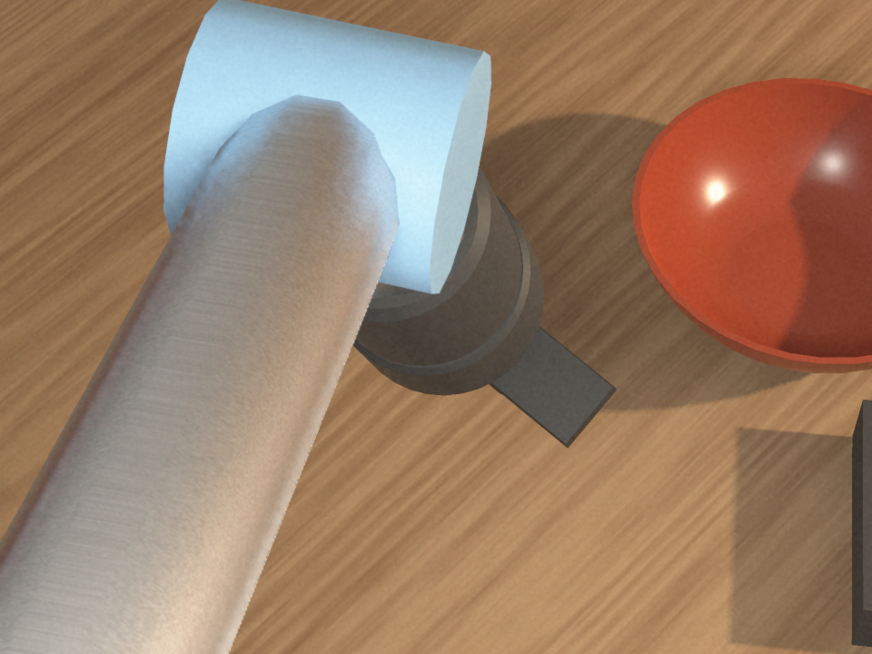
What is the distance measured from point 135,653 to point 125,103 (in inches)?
26.22

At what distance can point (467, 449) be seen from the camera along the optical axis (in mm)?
945

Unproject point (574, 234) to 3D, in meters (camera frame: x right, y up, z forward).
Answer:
(0.057, 0.038, 1.010)

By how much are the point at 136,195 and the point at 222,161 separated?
0.476 meters

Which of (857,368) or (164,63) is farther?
(164,63)

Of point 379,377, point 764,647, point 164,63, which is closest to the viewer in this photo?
point 764,647

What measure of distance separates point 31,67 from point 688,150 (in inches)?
11.24

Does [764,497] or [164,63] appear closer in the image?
[764,497]

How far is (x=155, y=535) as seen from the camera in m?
0.426

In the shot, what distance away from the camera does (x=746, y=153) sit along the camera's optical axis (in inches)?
39.90

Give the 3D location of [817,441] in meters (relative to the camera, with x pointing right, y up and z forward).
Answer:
(0.147, -0.044, 0.951)

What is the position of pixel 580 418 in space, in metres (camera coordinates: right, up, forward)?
(0.044, -0.028, 0.753)

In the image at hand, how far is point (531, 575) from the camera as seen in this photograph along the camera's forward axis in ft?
2.990

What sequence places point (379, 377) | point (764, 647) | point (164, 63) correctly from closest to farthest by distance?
point (764, 647) → point (379, 377) → point (164, 63)

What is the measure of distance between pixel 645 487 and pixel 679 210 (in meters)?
0.126

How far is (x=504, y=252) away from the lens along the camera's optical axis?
0.685m

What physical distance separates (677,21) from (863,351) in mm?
197

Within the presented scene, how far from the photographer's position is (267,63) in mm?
566

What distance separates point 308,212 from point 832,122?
0.529m

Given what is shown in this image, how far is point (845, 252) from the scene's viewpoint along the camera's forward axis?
3.290 feet

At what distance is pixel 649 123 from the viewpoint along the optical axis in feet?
3.439

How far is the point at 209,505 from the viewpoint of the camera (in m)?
0.439

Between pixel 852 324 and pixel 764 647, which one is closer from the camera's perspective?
pixel 764 647
